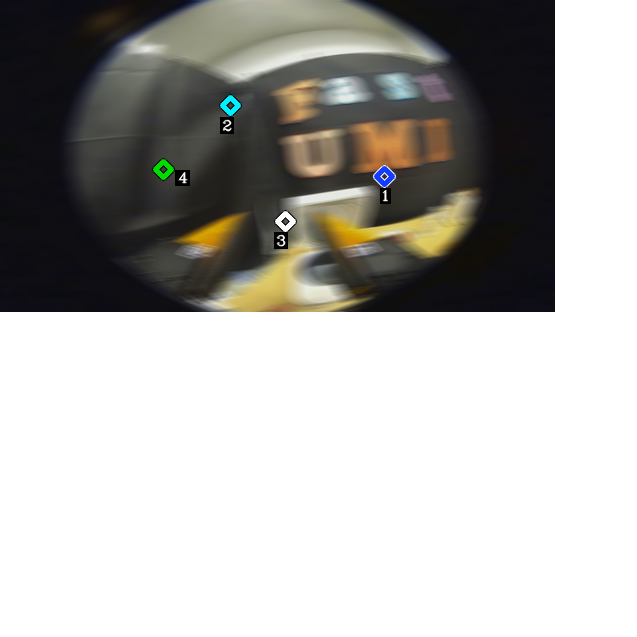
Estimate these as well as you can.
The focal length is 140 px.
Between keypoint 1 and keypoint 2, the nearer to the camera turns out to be keypoint 1.
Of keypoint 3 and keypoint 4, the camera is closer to keypoint 4.
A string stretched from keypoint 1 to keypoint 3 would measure 82 cm.
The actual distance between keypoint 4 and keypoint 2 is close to 71 cm.
